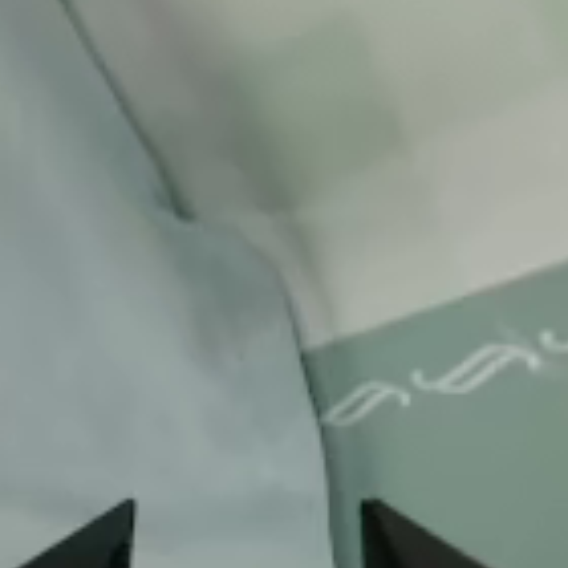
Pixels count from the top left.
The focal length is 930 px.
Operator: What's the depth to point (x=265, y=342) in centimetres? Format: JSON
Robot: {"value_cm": 27.3}
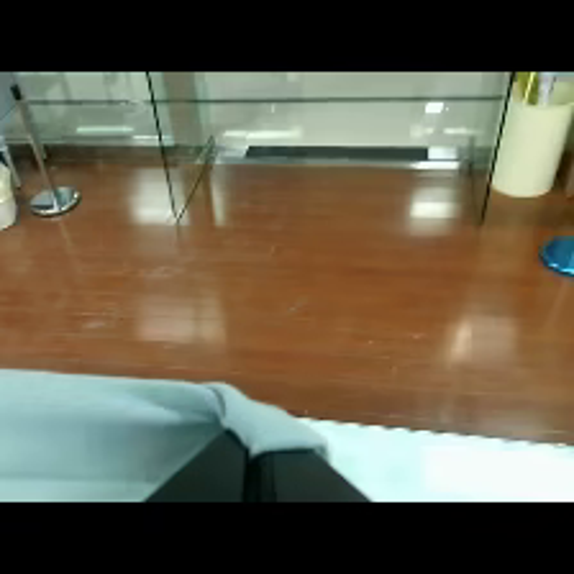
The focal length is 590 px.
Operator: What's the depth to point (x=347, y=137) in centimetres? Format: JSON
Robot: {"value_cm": 131.8}
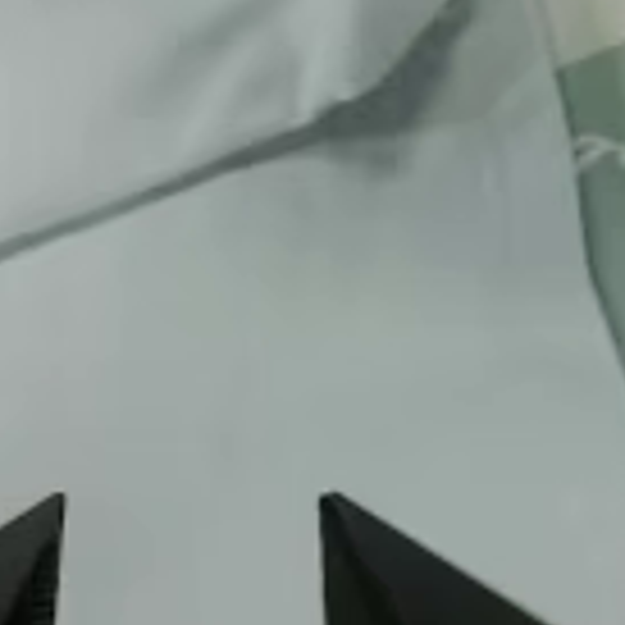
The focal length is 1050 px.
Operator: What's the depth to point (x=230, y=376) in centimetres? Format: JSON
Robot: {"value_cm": 29.8}
